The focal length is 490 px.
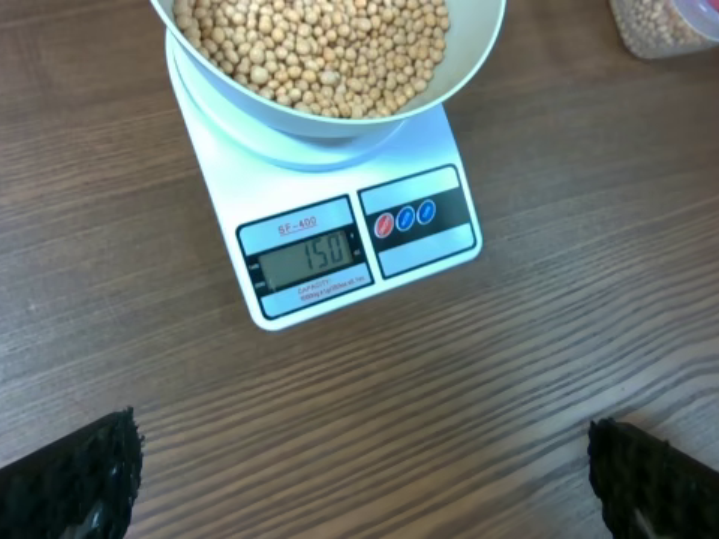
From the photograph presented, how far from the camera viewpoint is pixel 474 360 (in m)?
0.32

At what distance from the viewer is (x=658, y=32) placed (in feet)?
1.12

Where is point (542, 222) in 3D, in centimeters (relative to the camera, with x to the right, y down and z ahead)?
(13.1, -3.4, 34.1)

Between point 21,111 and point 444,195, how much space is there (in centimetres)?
24.2

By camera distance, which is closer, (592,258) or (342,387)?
(342,387)

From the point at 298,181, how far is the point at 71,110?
0.13 meters

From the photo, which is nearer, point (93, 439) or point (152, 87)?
point (93, 439)

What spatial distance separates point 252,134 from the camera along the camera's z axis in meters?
0.26

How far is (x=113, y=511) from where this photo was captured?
0.09 metres

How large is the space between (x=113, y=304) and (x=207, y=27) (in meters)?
0.15

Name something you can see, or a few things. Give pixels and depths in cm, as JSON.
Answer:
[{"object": "scale", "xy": [319, 259], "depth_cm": 28.3}]

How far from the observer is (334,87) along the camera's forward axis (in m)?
0.25

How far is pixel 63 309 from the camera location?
265 mm

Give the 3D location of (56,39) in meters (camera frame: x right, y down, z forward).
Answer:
(-0.169, -0.129, 0.277)

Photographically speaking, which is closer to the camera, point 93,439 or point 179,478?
point 93,439

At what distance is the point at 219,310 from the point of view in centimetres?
28.4

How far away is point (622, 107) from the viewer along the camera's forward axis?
1.209ft

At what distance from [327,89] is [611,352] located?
26.9 cm
